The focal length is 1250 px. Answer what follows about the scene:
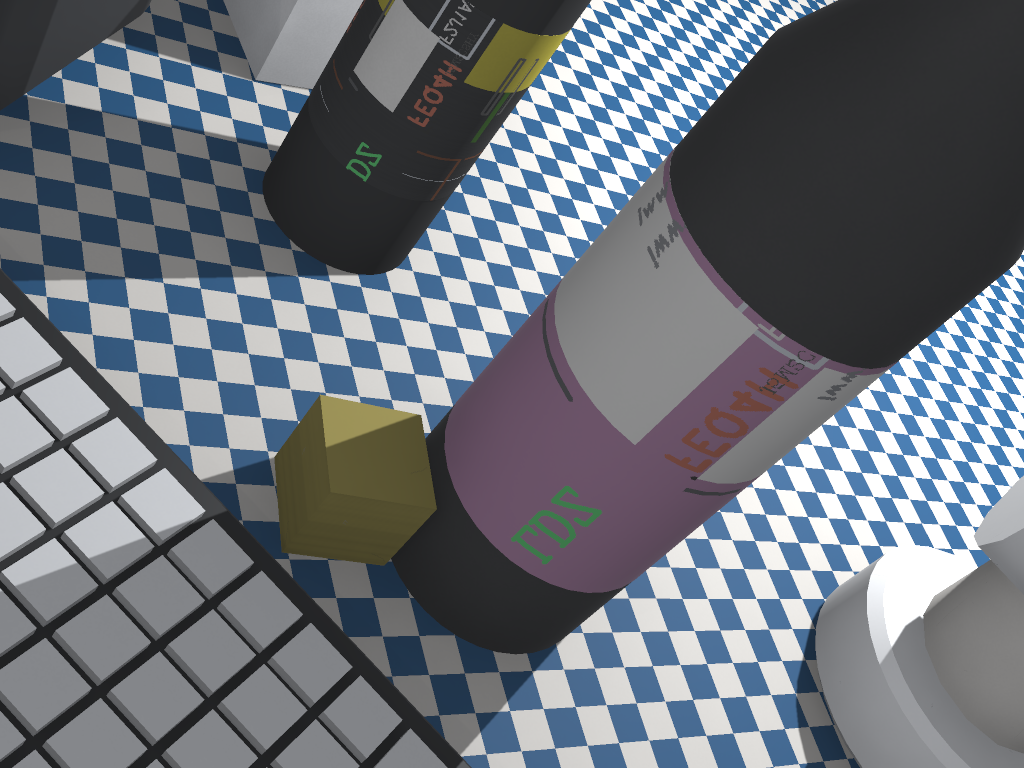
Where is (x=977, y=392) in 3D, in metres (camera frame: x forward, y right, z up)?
(0.653, 0.244, -0.004)

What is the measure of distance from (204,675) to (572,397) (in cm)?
11.3

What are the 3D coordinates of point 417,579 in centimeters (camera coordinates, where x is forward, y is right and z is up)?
(37.1, -2.8, -5.8)

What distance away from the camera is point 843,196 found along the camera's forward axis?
0.847ft

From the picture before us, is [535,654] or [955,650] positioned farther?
[955,650]

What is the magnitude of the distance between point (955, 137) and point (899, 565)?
0.796ft

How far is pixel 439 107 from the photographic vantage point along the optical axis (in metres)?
0.393

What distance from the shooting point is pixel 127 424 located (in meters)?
0.340

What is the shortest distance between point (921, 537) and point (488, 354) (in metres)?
0.218

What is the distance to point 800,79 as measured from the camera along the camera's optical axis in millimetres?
264

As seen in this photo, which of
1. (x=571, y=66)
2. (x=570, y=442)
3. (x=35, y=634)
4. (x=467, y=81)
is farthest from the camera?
(x=571, y=66)

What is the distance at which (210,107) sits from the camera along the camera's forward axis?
1.509ft

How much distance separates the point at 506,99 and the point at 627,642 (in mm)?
181

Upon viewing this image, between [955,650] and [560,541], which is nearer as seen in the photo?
[560,541]

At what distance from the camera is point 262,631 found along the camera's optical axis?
32.0 cm

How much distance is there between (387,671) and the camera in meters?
0.354

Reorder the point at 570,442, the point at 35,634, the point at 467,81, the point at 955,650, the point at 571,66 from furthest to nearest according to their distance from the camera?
the point at 571,66 > the point at 955,650 > the point at 467,81 > the point at 570,442 > the point at 35,634

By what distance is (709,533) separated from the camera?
1.532 feet

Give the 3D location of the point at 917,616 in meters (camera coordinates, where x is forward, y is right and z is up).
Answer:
(0.445, 0.144, -0.083)

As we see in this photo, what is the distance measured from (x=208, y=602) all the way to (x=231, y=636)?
0.47 inches

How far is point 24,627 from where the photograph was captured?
0.287m

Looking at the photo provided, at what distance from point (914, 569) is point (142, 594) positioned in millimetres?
285

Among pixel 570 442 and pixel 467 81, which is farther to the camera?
pixel 467 81
